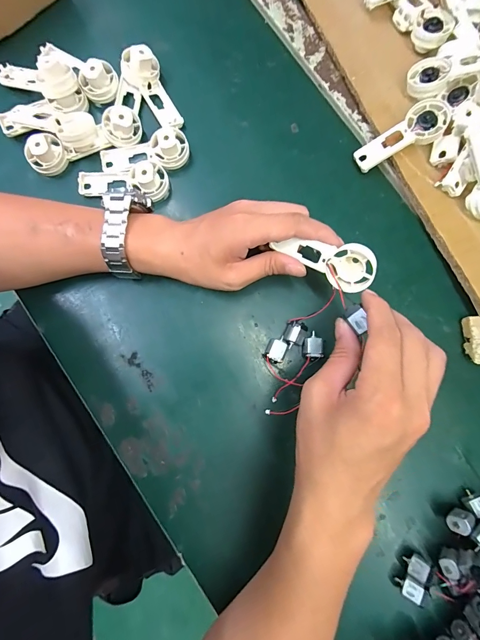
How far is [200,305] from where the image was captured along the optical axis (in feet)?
1.128

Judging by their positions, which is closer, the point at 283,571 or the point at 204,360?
the point at 283,571

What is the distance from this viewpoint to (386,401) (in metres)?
0.193

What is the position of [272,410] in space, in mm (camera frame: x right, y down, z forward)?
(32, 91, 329)

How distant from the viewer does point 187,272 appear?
0.298 meters

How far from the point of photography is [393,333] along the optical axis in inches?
8.35

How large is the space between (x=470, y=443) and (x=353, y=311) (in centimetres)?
21.6

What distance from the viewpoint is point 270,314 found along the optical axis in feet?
1.124

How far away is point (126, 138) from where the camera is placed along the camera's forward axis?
0.348 m

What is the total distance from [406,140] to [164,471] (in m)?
0.412

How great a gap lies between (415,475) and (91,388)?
0.338 m

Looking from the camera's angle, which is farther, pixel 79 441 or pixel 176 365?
pixel 79 441

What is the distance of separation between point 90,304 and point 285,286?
0.206 meters

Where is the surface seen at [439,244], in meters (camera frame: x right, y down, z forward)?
(0.205, -0.077, 0.338)

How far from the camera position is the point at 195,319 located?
343 mm

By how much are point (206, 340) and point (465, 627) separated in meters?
0.353

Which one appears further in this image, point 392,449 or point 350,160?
point 350,160

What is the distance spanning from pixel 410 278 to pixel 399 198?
0.287 feet

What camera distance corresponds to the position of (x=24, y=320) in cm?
51.3

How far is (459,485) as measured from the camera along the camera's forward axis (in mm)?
328

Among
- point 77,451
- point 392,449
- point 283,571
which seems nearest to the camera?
point 392,449

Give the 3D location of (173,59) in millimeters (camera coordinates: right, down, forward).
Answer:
(-74, -292, 368)

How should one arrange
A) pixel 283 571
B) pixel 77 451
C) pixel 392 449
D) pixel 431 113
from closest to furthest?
pixel 392 449 < pixel 283 571 < pixel 431 113 < pixel 77 451
